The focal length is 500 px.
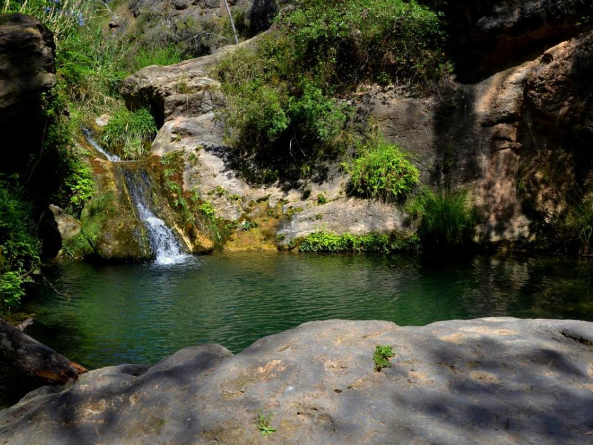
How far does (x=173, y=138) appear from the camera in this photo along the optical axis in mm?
12617

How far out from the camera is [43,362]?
364cm

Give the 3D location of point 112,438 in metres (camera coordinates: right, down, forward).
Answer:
(-0.96, 1.12, 2.57)

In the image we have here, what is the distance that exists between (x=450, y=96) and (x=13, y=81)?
8427mm

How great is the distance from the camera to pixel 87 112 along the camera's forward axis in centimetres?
1489

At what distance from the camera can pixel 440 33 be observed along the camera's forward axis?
37.3 ft

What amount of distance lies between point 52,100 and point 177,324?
19.6 feet

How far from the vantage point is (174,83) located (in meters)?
13.5

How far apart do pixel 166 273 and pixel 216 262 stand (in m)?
1.20

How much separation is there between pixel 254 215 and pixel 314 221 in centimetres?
146

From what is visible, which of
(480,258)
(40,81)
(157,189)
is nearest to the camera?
(40,81)

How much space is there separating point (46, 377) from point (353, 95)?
33.3 feet

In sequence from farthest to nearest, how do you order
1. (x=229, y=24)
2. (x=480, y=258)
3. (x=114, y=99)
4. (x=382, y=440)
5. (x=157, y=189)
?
(x=229, y=24), (x=114, y=99), (x=157, y=189), (x=480, y=258), (x=382, y=440)

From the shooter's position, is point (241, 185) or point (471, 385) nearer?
point (471, 385)

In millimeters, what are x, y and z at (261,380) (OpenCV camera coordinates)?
(-206, 922, 2900)

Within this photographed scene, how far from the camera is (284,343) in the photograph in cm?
332

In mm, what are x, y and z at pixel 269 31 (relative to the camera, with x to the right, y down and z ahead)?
(-784, -5625, 14613)

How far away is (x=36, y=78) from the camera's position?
6529mm

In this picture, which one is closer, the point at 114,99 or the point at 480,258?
the point at 480,258

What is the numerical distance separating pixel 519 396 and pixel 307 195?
894 cm

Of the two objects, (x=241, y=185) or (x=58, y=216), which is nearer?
(x=58, y=216)

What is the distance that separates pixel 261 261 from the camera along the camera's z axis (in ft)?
31.3

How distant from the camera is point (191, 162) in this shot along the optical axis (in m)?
12.1
